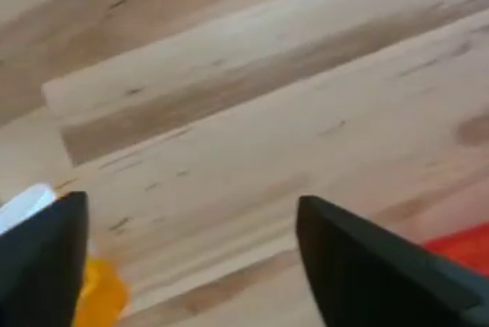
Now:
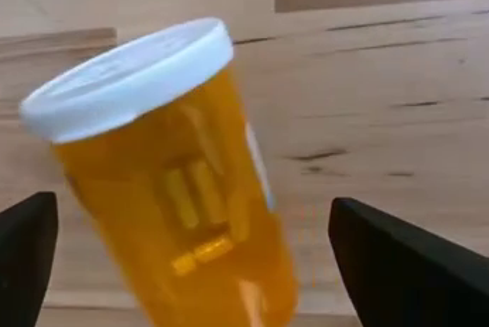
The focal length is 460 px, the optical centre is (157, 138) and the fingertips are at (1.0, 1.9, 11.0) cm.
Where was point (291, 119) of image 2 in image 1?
[100, 212]
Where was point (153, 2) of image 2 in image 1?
[12, 180]
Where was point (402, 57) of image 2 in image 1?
[137, 169]
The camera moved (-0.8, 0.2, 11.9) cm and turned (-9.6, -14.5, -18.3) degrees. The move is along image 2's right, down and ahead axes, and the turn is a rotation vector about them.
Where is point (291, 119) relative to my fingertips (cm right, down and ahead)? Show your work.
In image 1: (100, 212)
Lens distortion: small
With the camera's turn undone = (100, 212) rotated by (9.6, 14.5, 18.3) degrees = (207, 132)
Disparity in x = 207 - 291 = -84 px
Pixels from centre = 207 - 157 = 50 px
Depth = (focal length * move right - pixels from centre * move ahead) / disparity = (460 * (-0.8) - 50 * 11.9) / (-84) = (-368 - 595) / (-84) = -963 / (-84) = 11.5 cm
Right of the camera = (x - centre x) * depth / focal length = (291 - 157) * 11.5 / 460 = 3.4 cm
Down from the camera = (y - centre y) * depth / focal length = (119 - 138) * 11.5 / 460 = -0.5 cm
From the fingertips = (right, down, depth) - fingertips = (3.4, -0.5, 11.5) - (1.0, 1.9, 11.0) = (2.4, -2.4, 0.5) cm
Between the fingers? no
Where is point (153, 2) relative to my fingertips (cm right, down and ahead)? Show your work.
In image 1: (12, 180)
Lens distortion: small
With the camera's turn undone = (12, 180) rotated by (9.6, 14.5, 18.3) degrees = (137, 76)
Disparity in y = 76 - 2 = 74 px
Pixels from centre = 76 - 138 = -62 px
Depth = (focal length * move down - pixels from centre * move ahead) / disparity = (460 * 0.2 - (-62) * 11.9) / 74 = (92 - (-737.8)) / 74 = 829.8 / 74 = 11.2 cm
Right of the camera = (x - centre x) * depth / focal length = (153 - 157) * 11.2 / 460 = -0.1 cm
Down from the camera = (y - centre y) * depth / focal length = (2 - 138) * 11.2 / 460 = -3.3 cm
From the fingertips = (right, down, depth) - fingertips = (-0.1, -3.3, 11.2) - (1.0, 1.9, 11.0) = (-1.1, -5.2, 0.2) cm
Between the fingers? no
